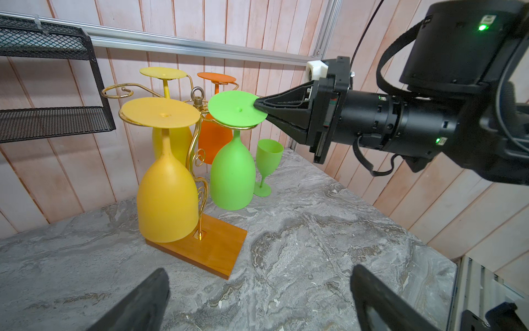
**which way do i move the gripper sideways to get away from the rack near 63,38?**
Right

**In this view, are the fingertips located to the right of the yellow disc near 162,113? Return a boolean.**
True

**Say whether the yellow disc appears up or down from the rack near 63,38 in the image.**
Down

